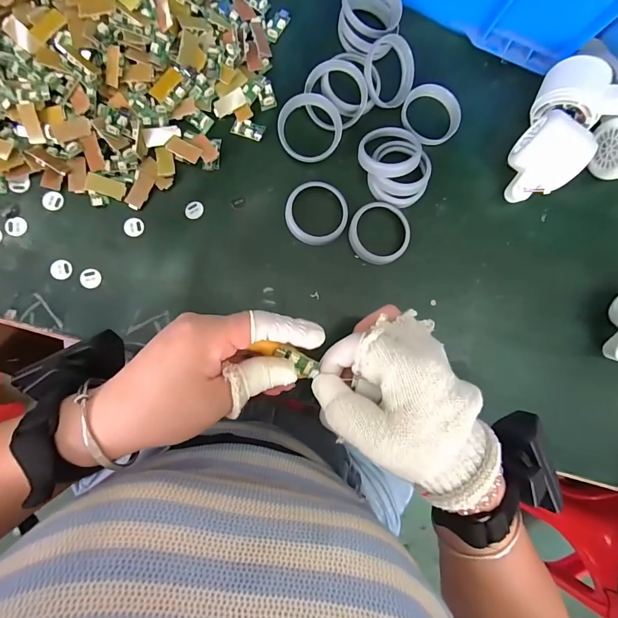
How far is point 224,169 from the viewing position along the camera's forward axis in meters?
0.337

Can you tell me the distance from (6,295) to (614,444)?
590mm

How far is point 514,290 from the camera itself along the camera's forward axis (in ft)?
1.226

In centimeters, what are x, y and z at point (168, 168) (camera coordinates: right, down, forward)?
(-12.7, -12.7, 33.1)

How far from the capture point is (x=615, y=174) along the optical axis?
370 mm

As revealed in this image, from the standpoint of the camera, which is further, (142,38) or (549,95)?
(549,95)

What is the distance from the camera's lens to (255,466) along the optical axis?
13.89 inches

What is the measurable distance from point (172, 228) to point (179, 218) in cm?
1.0

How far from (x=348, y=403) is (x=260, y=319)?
0.076m

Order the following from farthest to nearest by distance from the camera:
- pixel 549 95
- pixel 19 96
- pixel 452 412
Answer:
1. pixel 549 95
2. pixel 19 96
3. pixel 452 412

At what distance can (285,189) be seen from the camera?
347mm

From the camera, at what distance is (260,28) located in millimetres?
356

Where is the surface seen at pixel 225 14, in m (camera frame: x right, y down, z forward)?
(-0.080, -0.282, 0.353)

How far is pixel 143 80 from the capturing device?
32.8 cm

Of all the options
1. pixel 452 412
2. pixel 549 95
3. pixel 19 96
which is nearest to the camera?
pixel 452 412

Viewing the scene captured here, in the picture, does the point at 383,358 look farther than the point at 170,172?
No

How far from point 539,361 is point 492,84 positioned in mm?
297

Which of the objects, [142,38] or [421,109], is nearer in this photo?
[142,38]

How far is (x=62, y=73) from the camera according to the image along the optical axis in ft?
1.038

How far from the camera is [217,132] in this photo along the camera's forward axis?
0.346 m

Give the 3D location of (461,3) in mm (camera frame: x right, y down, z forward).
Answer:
(156, -313, 376)

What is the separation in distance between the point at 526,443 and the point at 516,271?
18.5cm

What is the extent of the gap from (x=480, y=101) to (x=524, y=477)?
363mm
